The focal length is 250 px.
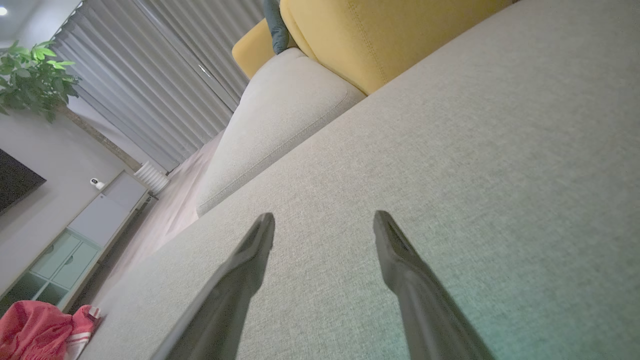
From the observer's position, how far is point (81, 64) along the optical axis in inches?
117.54

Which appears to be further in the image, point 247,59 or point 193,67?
point 193,67

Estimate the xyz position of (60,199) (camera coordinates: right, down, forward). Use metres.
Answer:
(-2.571, -0.014, 2.333)

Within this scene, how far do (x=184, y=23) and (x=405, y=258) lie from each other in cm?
397.1

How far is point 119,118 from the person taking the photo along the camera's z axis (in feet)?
11.221

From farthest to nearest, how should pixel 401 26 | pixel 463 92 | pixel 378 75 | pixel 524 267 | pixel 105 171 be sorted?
1. pixel 105 171
2. pixel 378 75
3. pixel 401 26
4. pixel 463 92
5. pixel 524 267

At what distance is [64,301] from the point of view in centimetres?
171.1

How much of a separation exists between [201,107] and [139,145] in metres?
1.158

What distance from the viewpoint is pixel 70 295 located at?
175.0 centimetres

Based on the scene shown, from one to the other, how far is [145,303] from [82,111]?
4.184 meters

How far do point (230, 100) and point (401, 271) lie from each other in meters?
3.936

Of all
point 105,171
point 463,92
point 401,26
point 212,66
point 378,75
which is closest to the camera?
point 463,92

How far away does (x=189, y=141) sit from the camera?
372.9 centimetres

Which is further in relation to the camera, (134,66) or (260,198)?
(134,66)

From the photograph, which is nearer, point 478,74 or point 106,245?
point 478,74

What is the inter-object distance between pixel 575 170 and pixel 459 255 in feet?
0.266

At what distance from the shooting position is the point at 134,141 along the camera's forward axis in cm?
361.9

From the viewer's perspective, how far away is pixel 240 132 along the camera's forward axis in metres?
0.791

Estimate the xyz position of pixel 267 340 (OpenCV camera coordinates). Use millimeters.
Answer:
(-39, 103, 181)

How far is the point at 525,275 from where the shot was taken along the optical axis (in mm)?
120

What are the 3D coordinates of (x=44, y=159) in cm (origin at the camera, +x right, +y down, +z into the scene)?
(-281.0, -41.8, 237.9)

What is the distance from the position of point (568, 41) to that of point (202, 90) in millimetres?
3928

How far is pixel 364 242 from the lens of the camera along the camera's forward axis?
0.611 ft
